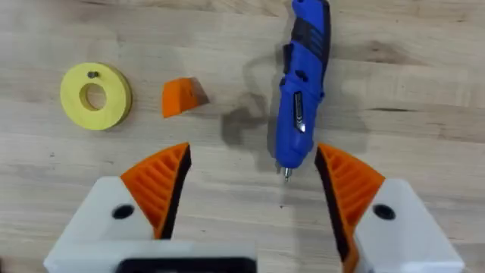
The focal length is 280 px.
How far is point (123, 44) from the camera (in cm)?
36.6
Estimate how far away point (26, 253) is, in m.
0.43
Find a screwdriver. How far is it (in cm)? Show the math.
Pixel: (301, 92)
Edges: (279, 86), (323, 91)
Size in the image = √((323 − 279)² + (91 − 86)²) = 44 px
Physical size ≈ 5.4 cm
Distance = focal length × physical size ÷ size in the image = 280 × 5.4 ÷ 44 = 34.4 cm
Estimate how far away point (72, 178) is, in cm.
40.6
